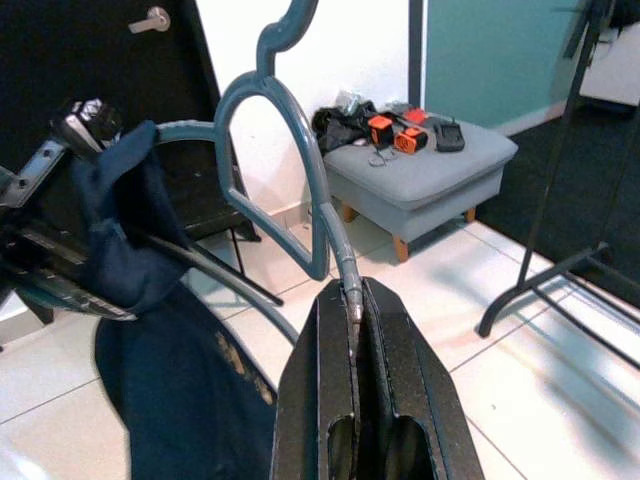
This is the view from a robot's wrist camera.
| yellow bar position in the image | not in the image |
| nearest to cam (the surface at [588, 44]|the surface at [419, 423]) | the surface at [419, 423] |
| the surface at [626, 447] camera distance | 31 inches |
